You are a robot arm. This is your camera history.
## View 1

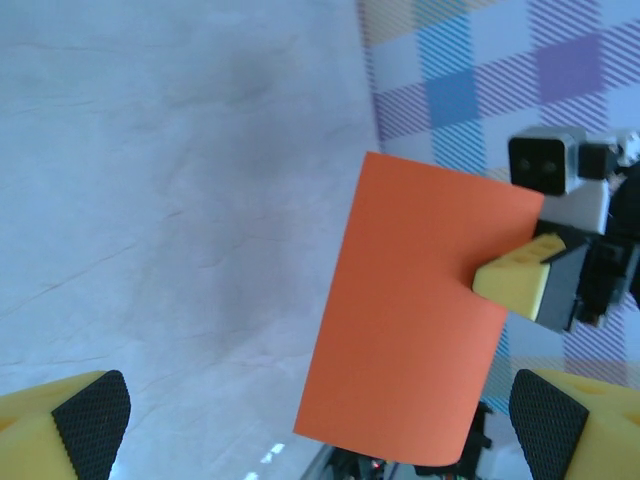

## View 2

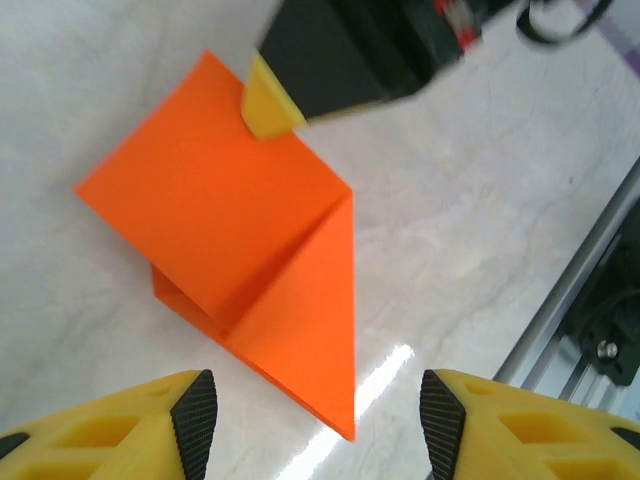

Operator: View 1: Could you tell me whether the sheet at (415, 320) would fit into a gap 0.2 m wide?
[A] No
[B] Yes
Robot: [B]
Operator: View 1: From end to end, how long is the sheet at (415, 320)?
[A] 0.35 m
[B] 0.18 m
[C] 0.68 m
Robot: [B]
